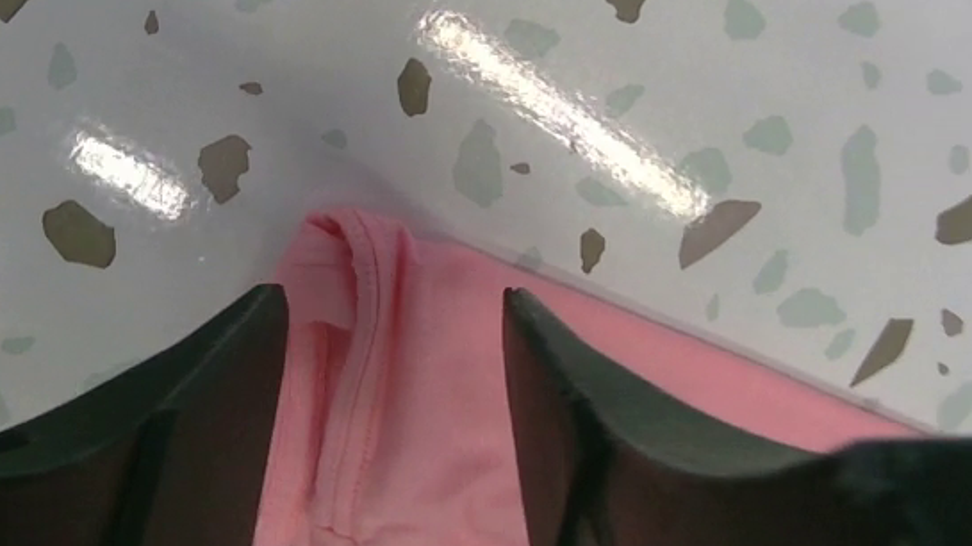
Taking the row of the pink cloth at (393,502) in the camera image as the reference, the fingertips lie above it.
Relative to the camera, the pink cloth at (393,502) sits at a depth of 0.19 m.
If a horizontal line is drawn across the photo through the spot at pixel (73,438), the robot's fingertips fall above it.
